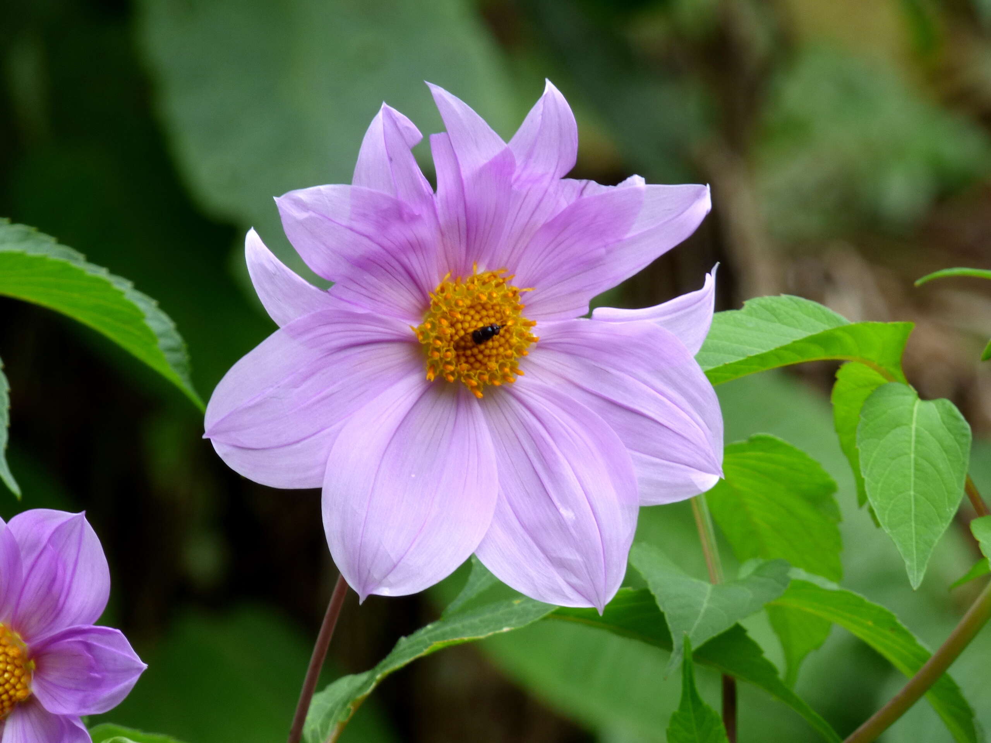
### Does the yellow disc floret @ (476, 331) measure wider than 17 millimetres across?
yep

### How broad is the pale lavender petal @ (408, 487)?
approx. 39 millimetres

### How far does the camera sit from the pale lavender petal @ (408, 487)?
approx. 332 millimetres

